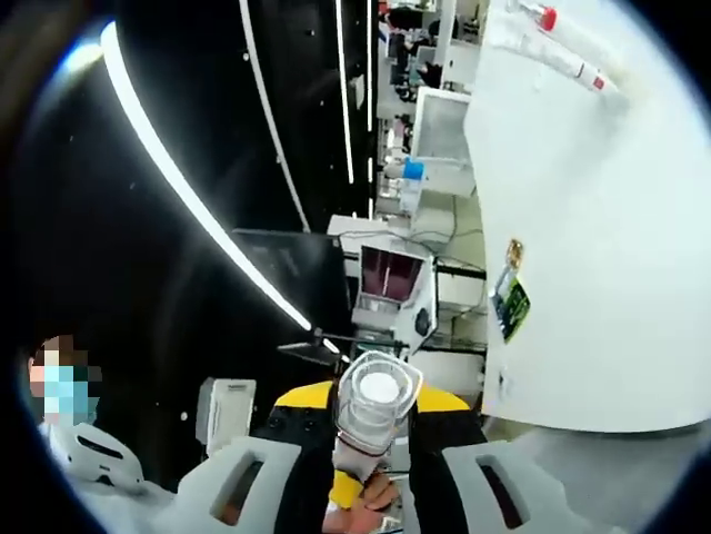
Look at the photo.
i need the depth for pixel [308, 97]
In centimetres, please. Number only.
282.5

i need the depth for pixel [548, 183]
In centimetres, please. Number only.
30.1

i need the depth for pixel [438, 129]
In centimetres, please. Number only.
99.0

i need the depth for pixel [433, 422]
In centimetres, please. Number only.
7.4

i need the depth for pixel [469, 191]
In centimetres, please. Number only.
277.5

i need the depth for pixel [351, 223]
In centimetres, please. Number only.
497.9

